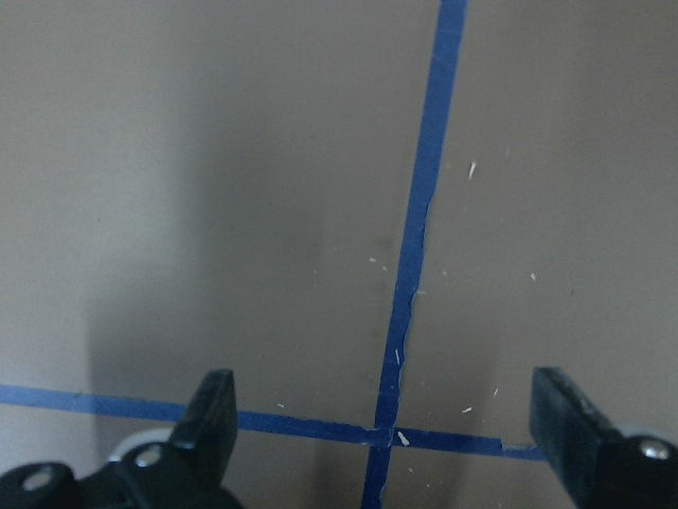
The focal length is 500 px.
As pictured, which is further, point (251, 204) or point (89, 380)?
point (89, 380)

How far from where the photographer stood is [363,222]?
7.91 inches

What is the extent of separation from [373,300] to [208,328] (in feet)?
0.238

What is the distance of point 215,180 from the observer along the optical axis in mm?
198

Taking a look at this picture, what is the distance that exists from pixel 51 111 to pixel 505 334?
0.674 ft

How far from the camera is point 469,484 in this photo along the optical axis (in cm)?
23.3

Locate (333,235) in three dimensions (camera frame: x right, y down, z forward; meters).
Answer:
(-0.006, -0.007, 0.203)

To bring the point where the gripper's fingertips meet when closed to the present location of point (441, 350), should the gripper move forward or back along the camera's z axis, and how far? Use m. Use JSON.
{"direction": "forward", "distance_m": 0.056}

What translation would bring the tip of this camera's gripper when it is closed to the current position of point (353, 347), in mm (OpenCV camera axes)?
(-9, 2, 56)

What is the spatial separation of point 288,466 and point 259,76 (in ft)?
0.567

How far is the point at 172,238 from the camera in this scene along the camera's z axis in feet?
0.671

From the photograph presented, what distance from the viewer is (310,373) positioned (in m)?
0.219

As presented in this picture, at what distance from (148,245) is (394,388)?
4.81 inches

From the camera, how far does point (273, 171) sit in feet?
0.645

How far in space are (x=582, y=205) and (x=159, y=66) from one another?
173 millimetres

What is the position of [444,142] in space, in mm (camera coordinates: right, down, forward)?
(38, -43, 192)

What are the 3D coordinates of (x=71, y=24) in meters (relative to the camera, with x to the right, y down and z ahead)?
(-0.103, -0.085, 0.184)

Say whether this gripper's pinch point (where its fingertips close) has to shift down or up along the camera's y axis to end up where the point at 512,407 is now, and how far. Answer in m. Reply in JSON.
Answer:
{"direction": "down", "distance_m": 0.031}

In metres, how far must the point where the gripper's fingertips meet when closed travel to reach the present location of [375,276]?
0.056

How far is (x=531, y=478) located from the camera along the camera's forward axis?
0.759ft

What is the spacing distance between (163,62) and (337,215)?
3.46 inches

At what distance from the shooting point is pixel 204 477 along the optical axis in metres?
0.083

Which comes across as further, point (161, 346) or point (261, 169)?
point (161, 346)

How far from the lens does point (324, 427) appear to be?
22.6cm

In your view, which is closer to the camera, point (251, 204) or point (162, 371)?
point (251, 204)
